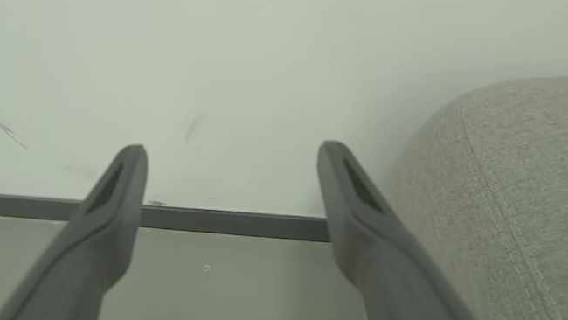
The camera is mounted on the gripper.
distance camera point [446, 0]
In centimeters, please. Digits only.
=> 40.0
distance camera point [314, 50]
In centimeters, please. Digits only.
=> 43.8
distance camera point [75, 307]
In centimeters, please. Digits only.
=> 6.7
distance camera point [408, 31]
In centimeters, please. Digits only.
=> 42.2
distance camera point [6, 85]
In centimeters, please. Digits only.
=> 48.0
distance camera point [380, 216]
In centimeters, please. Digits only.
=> 8.5
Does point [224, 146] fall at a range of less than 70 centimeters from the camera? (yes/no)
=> yes
